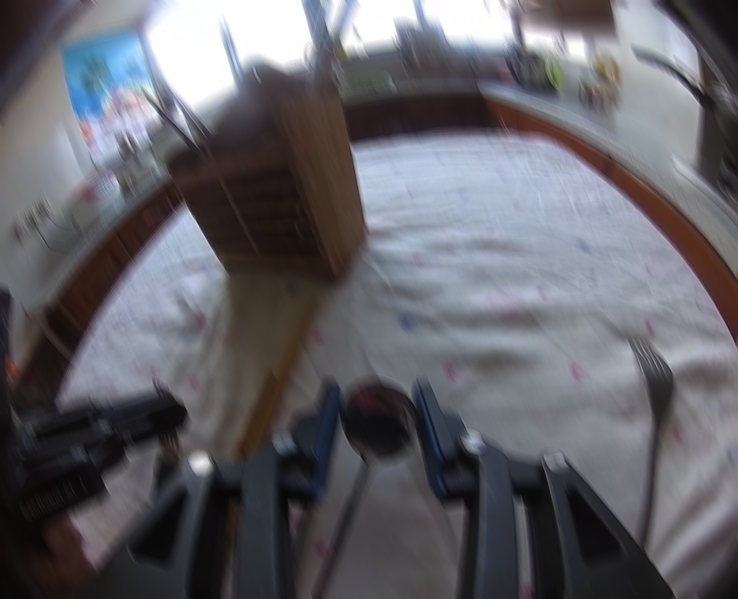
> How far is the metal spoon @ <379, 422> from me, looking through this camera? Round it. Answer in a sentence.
I'd say 4 inches.
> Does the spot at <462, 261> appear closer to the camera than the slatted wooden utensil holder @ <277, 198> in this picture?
no
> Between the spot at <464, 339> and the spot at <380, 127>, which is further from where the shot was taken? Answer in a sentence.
The spot at <380, 127> is further away.
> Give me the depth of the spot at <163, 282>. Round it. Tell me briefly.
Roughly 11 inches from the viewpoint.
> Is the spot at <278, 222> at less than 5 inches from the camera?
no
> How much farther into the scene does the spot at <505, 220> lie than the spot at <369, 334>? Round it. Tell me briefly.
2 inches, approximately.
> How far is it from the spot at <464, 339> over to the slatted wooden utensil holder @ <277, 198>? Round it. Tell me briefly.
Roughly 6 inches.
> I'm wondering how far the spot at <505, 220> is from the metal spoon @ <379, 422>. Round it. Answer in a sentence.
They're about 9 inches apart.
